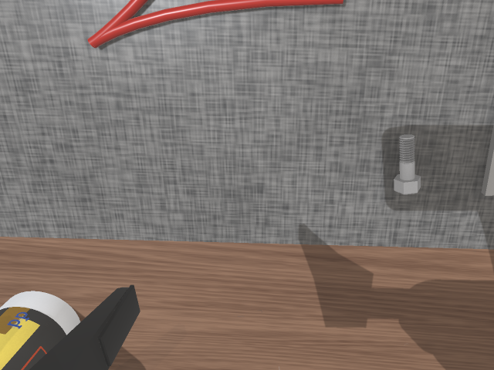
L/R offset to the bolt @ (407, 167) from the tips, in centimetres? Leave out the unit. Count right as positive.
+4.5
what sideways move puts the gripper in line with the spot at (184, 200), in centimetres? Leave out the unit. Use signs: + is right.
-7.7
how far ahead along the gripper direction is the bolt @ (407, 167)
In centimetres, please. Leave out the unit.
10.8
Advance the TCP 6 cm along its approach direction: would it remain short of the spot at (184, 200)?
Yes
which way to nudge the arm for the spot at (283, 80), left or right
left
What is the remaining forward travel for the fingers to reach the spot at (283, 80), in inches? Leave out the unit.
4.7
